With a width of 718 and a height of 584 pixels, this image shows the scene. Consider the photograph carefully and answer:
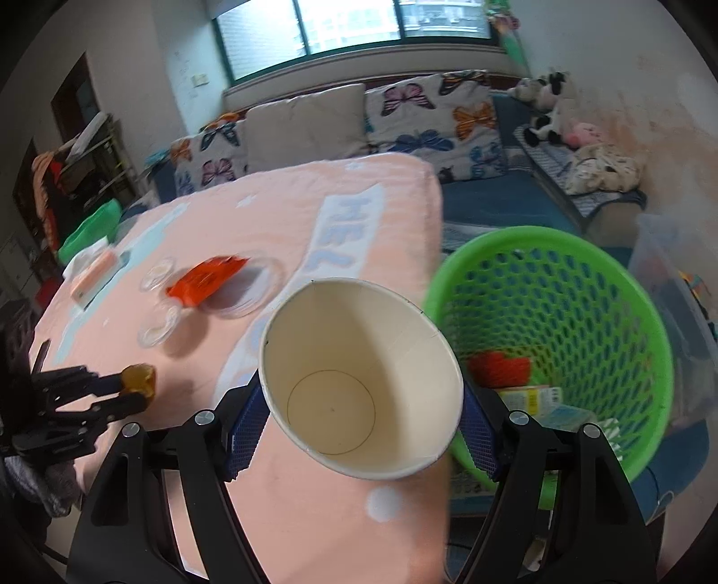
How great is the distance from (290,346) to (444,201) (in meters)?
0.950

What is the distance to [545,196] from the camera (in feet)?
2.817

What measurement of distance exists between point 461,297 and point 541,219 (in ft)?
2.457

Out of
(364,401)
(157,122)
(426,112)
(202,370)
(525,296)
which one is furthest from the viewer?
(157,122)

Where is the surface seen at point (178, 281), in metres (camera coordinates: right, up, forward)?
(-0.222, 0.010, 0.285)

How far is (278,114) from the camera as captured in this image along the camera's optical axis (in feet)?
3.316

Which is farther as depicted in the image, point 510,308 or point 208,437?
point 510,308

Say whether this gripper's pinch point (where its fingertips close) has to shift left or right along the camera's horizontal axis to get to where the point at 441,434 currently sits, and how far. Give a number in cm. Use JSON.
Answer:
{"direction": "right", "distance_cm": 2.6}

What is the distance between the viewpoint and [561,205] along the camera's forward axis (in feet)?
2.570

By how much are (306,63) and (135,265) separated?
1785mm

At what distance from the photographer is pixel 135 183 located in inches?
57.63

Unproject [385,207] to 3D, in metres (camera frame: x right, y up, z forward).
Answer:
(0.032, 0.111, 0.362)

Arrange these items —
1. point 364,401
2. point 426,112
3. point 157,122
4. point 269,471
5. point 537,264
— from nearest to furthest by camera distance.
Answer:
point 364,401, point 269,471, point 537,264, point 426,112, point 157,122

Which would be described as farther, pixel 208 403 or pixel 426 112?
pixel 426 112

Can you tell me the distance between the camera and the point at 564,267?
255 millimetres

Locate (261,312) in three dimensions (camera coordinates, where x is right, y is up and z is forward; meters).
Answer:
(-0.100, -0.023, 0.267)

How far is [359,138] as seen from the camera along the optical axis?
1.022 metres

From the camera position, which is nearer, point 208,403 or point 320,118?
point 208,403

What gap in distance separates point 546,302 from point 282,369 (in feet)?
1.092

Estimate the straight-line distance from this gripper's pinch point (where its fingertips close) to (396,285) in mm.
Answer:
139

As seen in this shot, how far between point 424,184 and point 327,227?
0.169 metres

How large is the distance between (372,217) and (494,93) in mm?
1105

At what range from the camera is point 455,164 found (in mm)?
988

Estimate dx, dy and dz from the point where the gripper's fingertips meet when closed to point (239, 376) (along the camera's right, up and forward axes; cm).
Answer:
(-10.7, -3.9, 8.8)

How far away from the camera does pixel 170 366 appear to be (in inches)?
9.23

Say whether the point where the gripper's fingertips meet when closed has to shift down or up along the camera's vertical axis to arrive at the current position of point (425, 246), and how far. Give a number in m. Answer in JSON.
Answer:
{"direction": "up", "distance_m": 0.083}

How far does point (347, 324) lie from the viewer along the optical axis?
112mm
